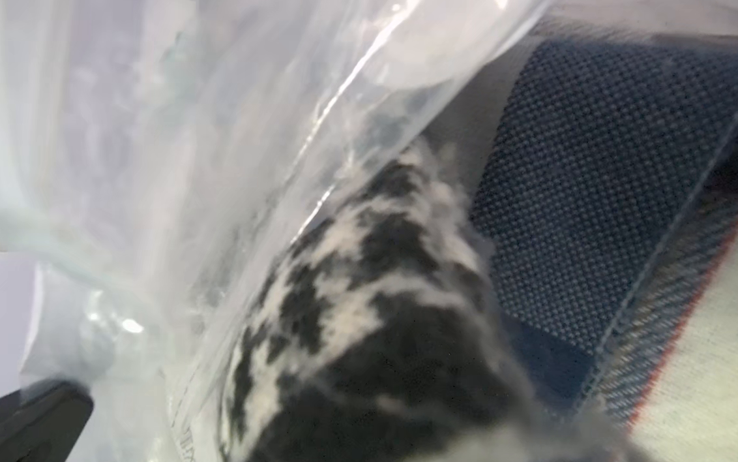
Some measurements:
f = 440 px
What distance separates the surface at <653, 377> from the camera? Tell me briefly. The range from the camera to the surface at <653, 377> is 13.1 centimeters.
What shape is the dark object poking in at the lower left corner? It's a blunt bar shape with a rounded end.
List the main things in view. clear plastic, fuzzy black and white material, navy woven fabric, dark tip at lower left
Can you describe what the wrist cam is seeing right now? It's a close-up of a fuzzy black and white item next to crinkled clear plastic. A navy woven fabric with a frayed edge and a thin red line is on the right, beside a pale surface. The view is a bit blurry.
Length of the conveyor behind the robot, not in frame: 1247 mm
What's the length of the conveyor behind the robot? The conveyor is 1247 mm long.
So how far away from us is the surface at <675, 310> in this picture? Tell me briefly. The range from the camera to the surface at <675, 310> is 12.8 centimeters.
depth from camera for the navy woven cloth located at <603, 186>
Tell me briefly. The distance from the camera to the navy woven cloth located at <603, 186> is 12.5 centimeters.
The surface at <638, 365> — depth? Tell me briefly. The estimated depth of the surface at <638, 365> from the camera is 13.2 centimeters.
